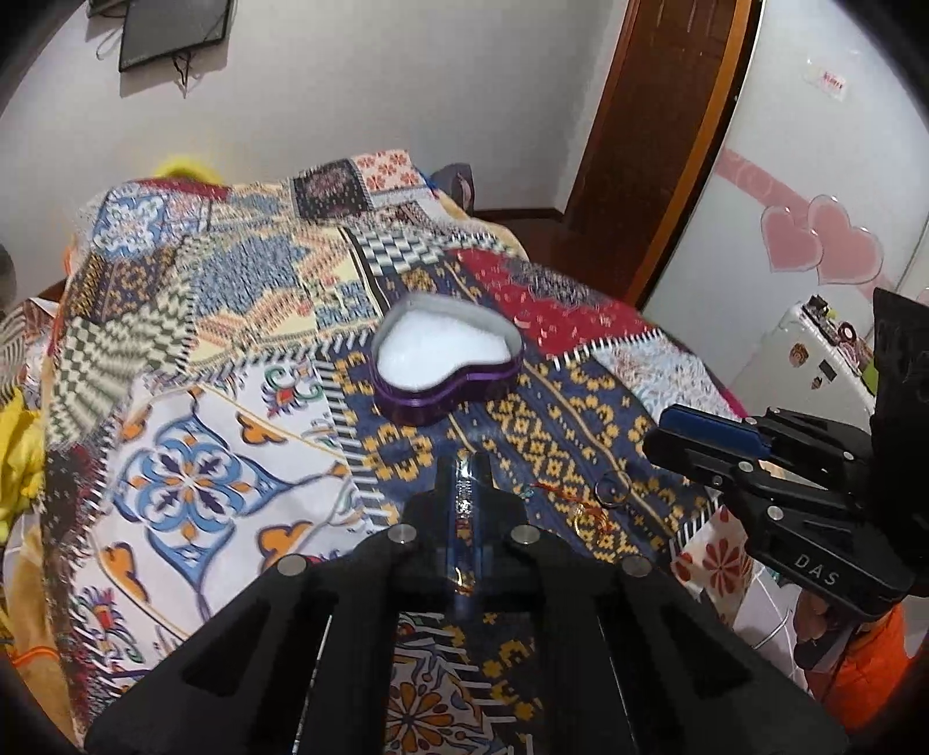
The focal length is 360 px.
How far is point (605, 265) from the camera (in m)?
1.87
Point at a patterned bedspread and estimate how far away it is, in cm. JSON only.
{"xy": [220, 436], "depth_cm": 17.8}
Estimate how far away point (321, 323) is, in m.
0.27
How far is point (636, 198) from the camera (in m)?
1.57
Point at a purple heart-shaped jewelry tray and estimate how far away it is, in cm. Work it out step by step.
Position in the image: (472, 381)
Opposite edges: (371, 352), (517, 374)
Size in pixels = sqrt((517 - 371)^2 + (374 - 352)^2) = 148 px
Physical size: about 9.3 cm
Depth = focal length * physical size / size in pixels = 360 * 9.3 / 148 = 22.6 cm
